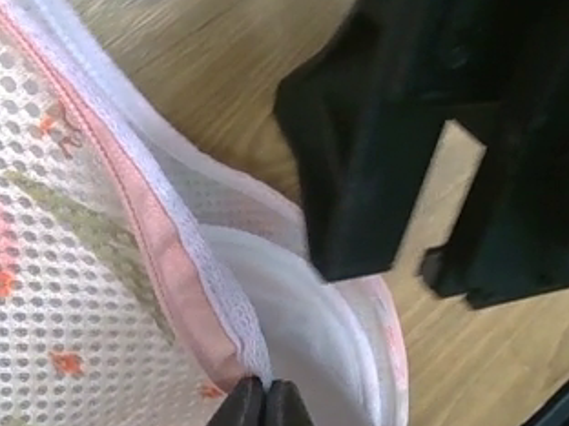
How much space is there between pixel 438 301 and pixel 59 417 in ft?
0.546

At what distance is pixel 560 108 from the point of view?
128 mm

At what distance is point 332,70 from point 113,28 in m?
0.078

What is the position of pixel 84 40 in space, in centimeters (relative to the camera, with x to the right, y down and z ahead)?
(-5.7, -4.9, 21.4)

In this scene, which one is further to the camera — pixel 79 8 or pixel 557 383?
pixel 557 383

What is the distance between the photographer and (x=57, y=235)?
18.3 centimetres

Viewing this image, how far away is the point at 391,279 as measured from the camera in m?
0.286

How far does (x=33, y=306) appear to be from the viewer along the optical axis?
7.31 inches

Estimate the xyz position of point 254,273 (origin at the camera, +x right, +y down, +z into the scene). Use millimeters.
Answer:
(-10, 21, 239)

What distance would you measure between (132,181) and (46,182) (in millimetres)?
24

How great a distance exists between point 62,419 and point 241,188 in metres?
0.095

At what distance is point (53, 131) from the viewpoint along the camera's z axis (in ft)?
0.584

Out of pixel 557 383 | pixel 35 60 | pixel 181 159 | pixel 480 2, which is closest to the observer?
pixel 480 2

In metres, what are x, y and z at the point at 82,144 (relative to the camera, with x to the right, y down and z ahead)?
(-0.049, -0.016, 0.177)

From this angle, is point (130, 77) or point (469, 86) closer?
point (469, 86)

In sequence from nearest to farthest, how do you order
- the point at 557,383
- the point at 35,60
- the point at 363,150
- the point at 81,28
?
the point at 363,150
the point at 35,60
the point at 81,28
the point at 557,383

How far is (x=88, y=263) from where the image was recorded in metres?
0.184

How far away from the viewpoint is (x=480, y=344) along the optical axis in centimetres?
31.3

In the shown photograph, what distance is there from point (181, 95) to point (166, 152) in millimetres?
20

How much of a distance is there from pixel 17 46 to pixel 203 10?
0.076 m

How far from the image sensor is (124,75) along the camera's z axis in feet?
0.733

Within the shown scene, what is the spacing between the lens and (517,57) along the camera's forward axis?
140mm

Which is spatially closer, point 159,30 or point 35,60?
point 35,60
